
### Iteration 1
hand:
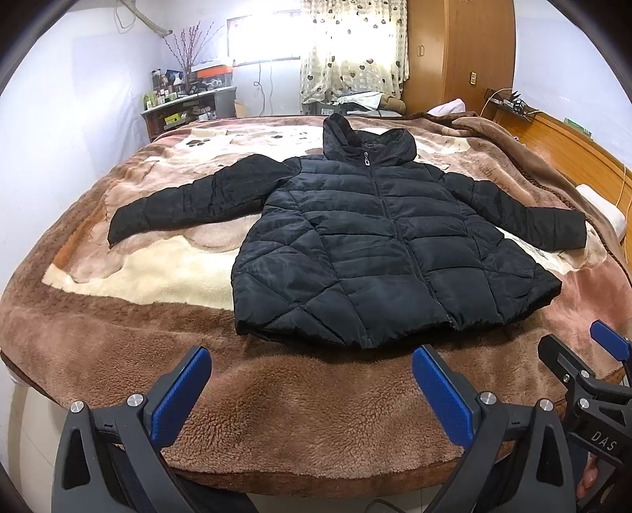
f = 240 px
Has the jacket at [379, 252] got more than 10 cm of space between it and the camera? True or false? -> True.

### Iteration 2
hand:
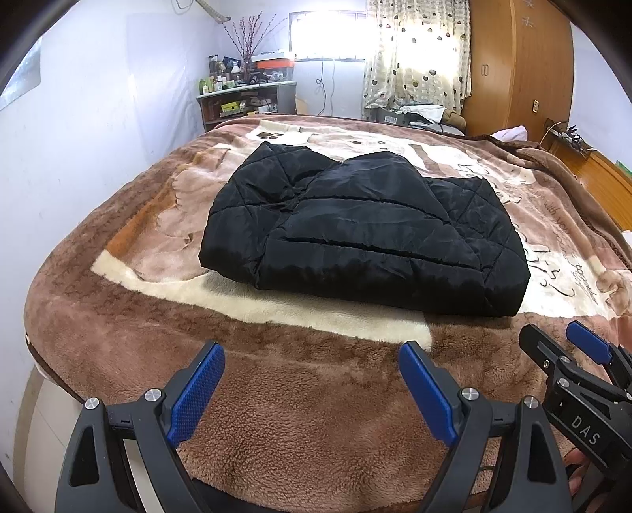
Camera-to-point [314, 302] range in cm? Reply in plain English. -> Along the camera's viewing axis, point [314, 302] is 31.8 cm out.
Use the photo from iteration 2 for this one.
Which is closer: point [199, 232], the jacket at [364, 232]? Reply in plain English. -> Between point [199, 232] and the jacket at [364, 232], the one closer to the camera is the jacket at [364, 232].
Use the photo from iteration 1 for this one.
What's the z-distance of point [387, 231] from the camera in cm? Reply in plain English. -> In camera coordinates, point [387, 231] has a depth of 37.5 cm.
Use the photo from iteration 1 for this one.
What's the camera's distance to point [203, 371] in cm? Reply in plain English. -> Relative to the camera, point [203, 371] sits at a depth of 9.9 cm.
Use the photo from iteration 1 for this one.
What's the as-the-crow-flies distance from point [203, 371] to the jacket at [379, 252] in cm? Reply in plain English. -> Between point [203, 371] and the jacket at [379, 252], the distance is 28.4 cm.
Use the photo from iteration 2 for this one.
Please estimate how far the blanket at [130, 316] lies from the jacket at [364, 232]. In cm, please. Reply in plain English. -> As the crow flies, the blanket at [130, 316] to the jacket at [364, 232] is 34.7 cm.
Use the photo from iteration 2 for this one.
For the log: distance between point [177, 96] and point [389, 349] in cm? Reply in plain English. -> The straight-line distance between point [177, 96] and point [389, 349] is 197.0 cm.
